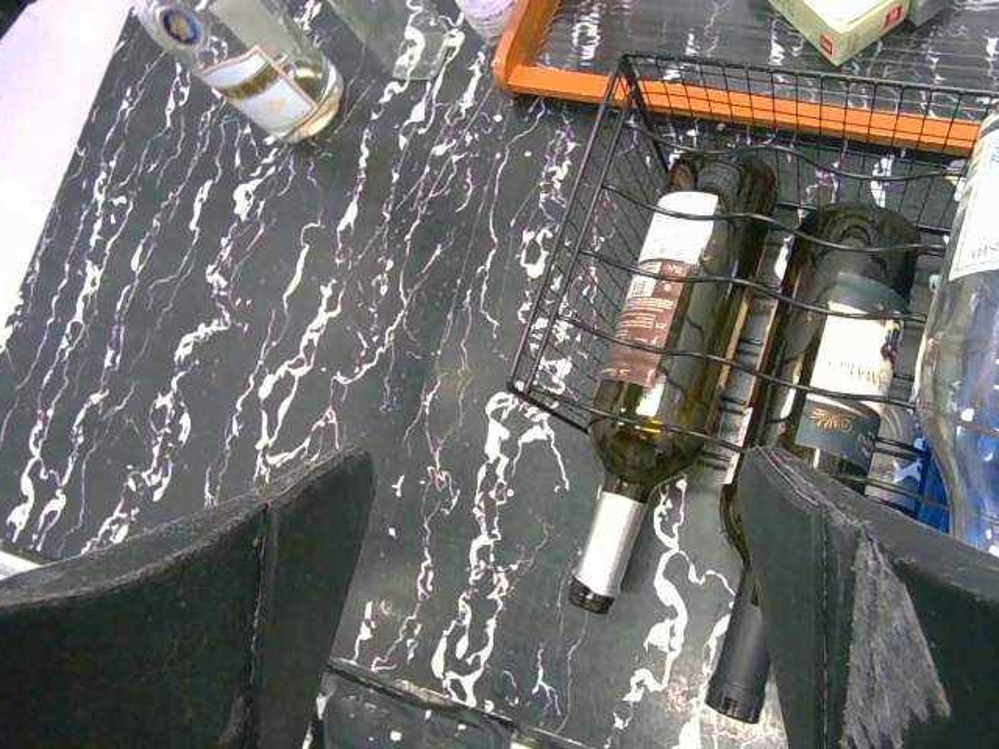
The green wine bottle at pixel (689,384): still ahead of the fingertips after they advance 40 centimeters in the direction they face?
No.
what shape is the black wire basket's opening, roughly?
roughly rectangular
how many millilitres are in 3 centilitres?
There are 30 millilitres in 3 centilitres.
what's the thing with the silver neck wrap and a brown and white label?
a wine bottle
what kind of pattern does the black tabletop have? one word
marbled
